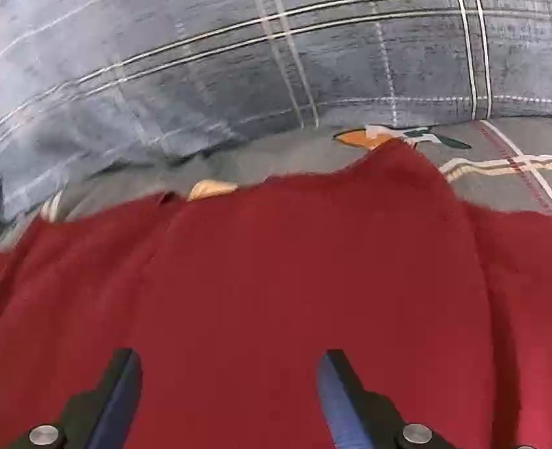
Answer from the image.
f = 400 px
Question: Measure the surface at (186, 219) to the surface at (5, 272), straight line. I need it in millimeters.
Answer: 198

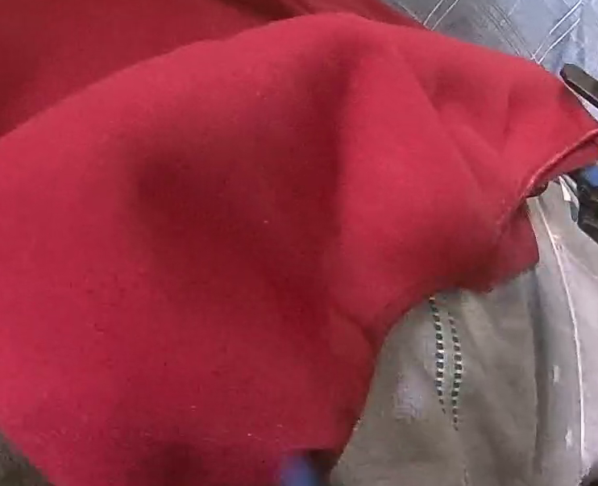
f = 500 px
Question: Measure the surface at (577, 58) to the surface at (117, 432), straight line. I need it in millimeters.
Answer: 603

